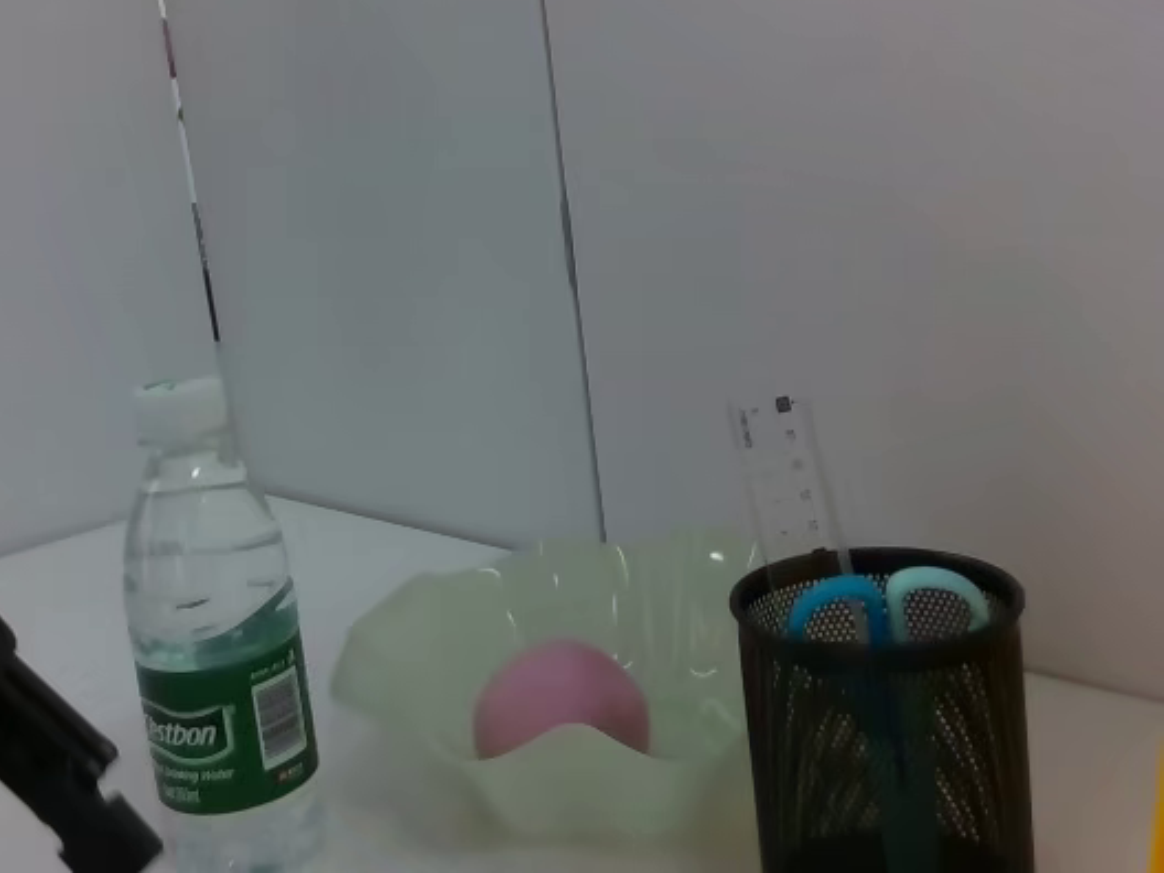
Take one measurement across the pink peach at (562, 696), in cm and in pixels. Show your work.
Actual size ≈ 6.3 cm
Edge pixels: (477, 700), (642, 693)
Size in pixels = √((642 − 477)² + (700 − 693)²) = 165 px
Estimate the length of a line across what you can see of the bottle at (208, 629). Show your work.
Actual size ≈ 5.9 cm
Edge pixels: (131, 641), (299, 616)
Size in pixels = √((299 − 131)² + (641 − 616)²) = 170 px
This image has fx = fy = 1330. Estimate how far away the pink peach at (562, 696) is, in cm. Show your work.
Depth = focal length × actual size ÷ size in pixels = 1330 × 6.3 ÷ 165 = 50.8 cm
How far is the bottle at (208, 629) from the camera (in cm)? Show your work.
Depth = focal length × actual size ÷ size in pixels = 1330 × 5.9 ÷ 170 = 46.2 cm
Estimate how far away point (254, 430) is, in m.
1.044
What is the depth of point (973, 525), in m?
0.578
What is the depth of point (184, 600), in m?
0.465
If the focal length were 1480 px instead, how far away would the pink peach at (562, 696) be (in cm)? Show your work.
Depth = focal length × actual size ÷ size in pixels = 1480 × 6.3 ÷ 165 = 56.5 cm
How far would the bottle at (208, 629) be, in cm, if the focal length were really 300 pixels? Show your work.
Depth = focal length × actual size ÷ size in pixels = 300 × 5.9 ÷ 170 = 10.4 cm
